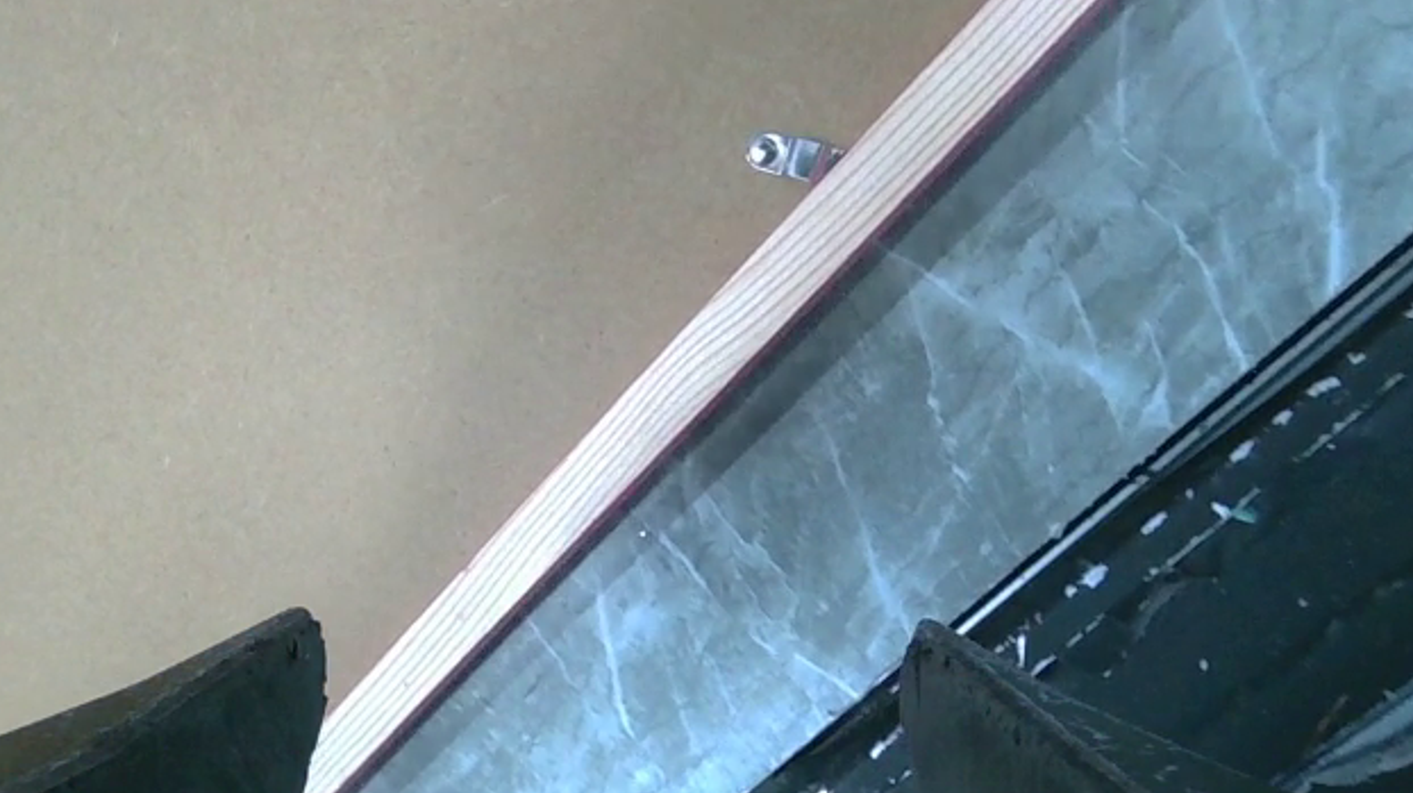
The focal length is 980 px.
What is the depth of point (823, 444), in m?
0.225
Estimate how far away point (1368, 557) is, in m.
0.202
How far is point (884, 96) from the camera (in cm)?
21.0
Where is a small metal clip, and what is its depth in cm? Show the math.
Pixel: (784, 155)
Edge pixels: (748, 147), (832, 164)
Size in pixels = √((832 - 748)² + (164 - 147)²) = 86 px
True size ≈ 1.9 cm
Depth = focal length · true size / size in pixels = 980 · 1.9 / 86 = 21.7 cm
